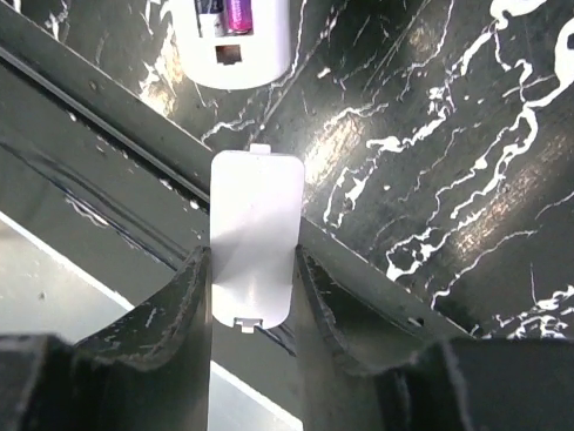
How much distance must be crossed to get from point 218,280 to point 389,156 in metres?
0.190

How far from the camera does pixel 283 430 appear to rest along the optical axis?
423 millimetres

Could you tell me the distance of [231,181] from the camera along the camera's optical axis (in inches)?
5.23

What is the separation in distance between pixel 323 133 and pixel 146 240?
169 millimetres

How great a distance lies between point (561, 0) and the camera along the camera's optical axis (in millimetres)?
251

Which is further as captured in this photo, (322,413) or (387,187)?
(387,187)

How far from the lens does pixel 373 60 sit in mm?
281

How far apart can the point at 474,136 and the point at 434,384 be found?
0.916 ft

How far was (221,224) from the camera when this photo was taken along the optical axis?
0.139 metres

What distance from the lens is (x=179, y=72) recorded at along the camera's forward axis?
12.12 inches

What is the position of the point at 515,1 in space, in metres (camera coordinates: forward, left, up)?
(0.255, -0.126, 0.118)

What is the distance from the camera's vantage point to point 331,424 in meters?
0.068

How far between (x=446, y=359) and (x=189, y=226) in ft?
1.091

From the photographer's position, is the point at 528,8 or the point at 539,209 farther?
the point at 539,209

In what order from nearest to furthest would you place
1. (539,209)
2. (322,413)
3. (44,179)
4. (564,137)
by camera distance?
(322,413) < (564,137) < (539,209) < (44,179)

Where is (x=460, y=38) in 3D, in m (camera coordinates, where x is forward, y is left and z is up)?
(0.268, -0.101, 0.103)

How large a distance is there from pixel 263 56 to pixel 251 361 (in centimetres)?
28.9

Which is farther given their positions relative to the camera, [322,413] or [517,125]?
[517,125]

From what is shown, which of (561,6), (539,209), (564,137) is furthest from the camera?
(539,209)

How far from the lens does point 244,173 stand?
13.2cm

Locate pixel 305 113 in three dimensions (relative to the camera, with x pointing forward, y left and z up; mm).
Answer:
(303, -12, 68)

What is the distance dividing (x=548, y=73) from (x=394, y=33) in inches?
3.54

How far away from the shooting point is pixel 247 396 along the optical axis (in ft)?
1.361
